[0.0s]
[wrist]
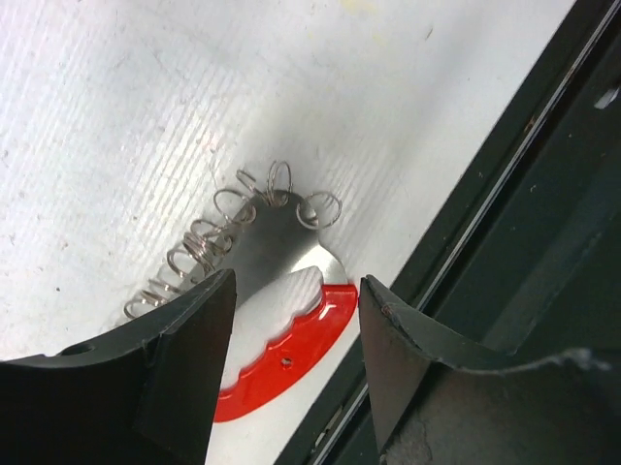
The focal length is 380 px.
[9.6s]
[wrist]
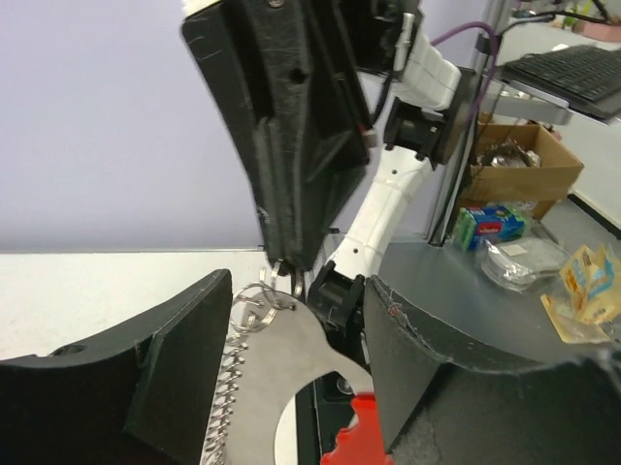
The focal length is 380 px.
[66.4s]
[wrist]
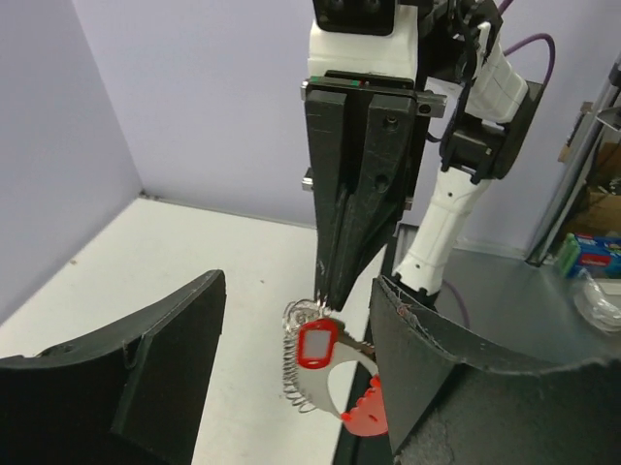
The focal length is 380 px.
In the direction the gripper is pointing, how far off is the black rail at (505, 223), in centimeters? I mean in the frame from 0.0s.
6.4 centimetres along the approach axis.
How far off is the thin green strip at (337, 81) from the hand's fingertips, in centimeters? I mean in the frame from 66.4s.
11.5 centimetres away.
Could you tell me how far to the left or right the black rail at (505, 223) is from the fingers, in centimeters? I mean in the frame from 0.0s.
Close to 11.6 centimetres right.
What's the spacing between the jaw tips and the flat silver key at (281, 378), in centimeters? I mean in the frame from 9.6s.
Something like 6.9 centimetres.
